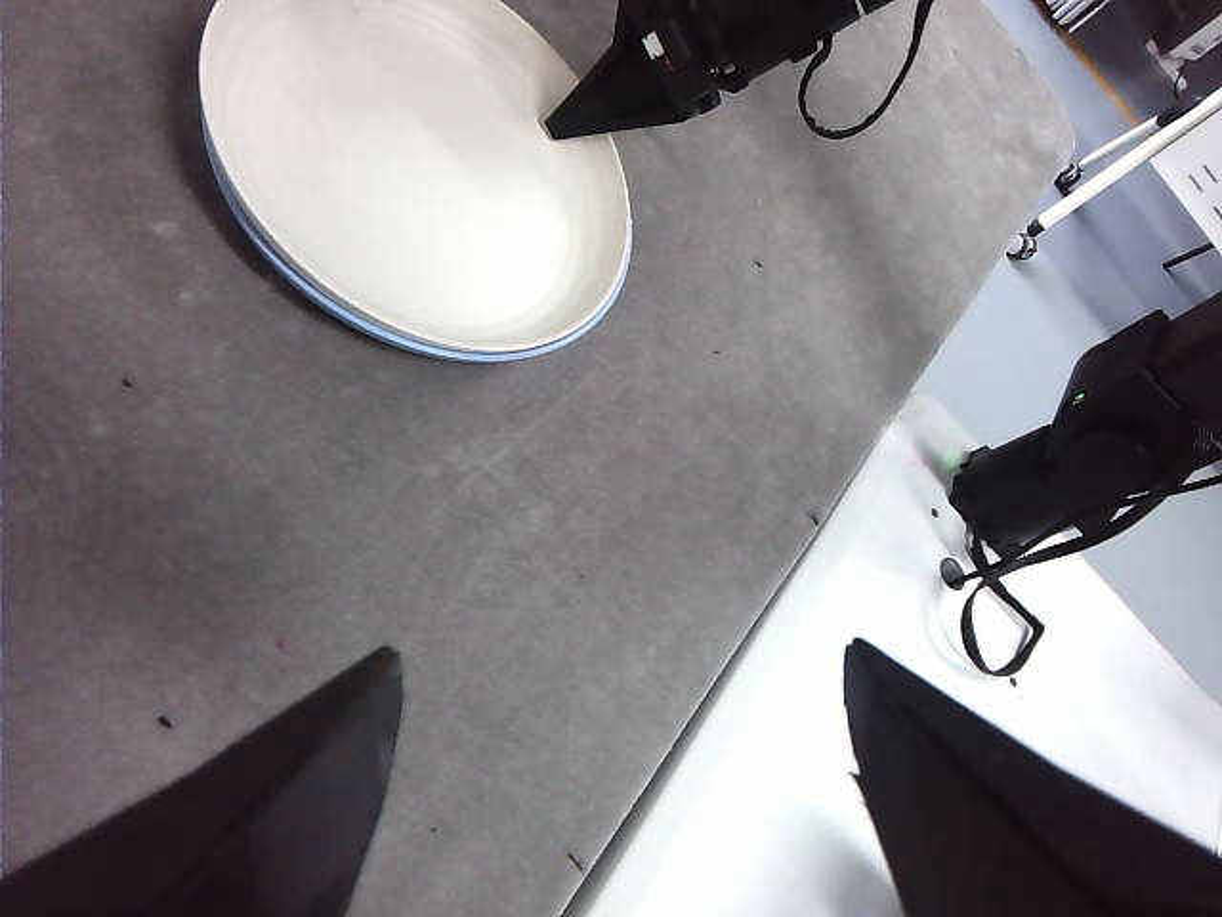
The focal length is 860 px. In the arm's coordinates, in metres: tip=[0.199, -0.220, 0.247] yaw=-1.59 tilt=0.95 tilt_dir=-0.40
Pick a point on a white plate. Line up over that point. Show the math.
White plate: pixel (388, 163)
Going straight down, the gripper lands at: (332, 826)
Gap right in the picture ≈ -0.021 m (as if seen from straight overhead; perspective puts the point's pixel right of the landing spot)
Gap up in the picture ≈ 0.284 m
Picture right, in the arm's axes = (cos(yaw), sin(yaw)) = (cos(-1.59), sin(-1.59)) = (-0.019, -1.000)
Picture up, in the arm's axes = (-sin(yaw), cos(yaw)) = (1.000, -0.019)
Move = gap right · picture right + gap up · picture up = -0.021 · (-0.019, -1.000) + 0.284 · (1.000, -0.019) = (0.284, 0.016) m
Goal = tip + move = (0.199, -0.220) + (0.284, 0.016) = (0.483, -0.204) m
Length of the move = √(0.284² + 0.016²) = 0.284 m
Lined up before the move (within 0.02 m)? 0.284 ≥ 0.02, so no
